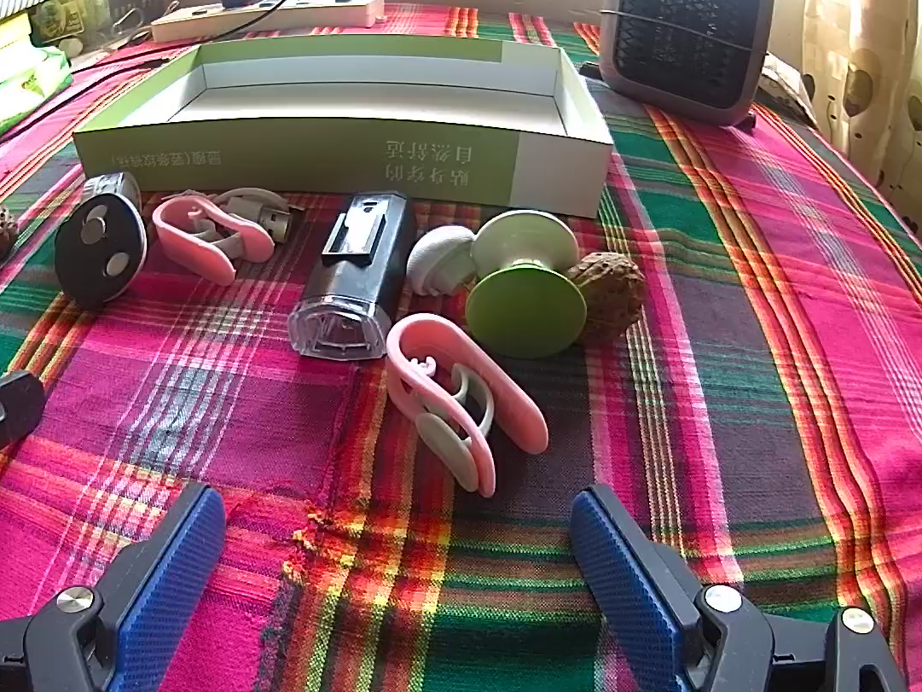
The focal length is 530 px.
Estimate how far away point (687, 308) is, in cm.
17.0
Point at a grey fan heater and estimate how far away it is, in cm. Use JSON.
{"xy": [687, 7], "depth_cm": 24.5}
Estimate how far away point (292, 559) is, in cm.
11.4
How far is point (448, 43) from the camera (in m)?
0.28
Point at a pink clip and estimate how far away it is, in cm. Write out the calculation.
Pixel: (422, 341)
Opposite edges: (418, 431), (497, 364)
Size in pixels = sqrt((497 - 418)^2 + (431 - 364)^2) = 104 px
True size ≈ 2.6 cm
Depth = focal length * true size / size in pixels = 530 * 2.6 / 104 = 13.2 cm
